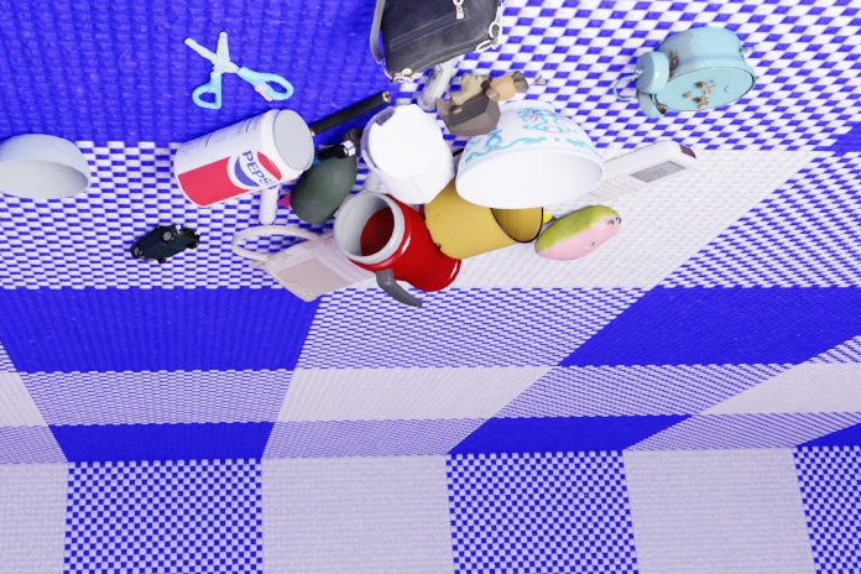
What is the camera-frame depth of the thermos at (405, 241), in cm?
127.3
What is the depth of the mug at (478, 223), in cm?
123.8
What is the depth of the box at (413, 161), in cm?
110.4
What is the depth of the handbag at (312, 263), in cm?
139.1
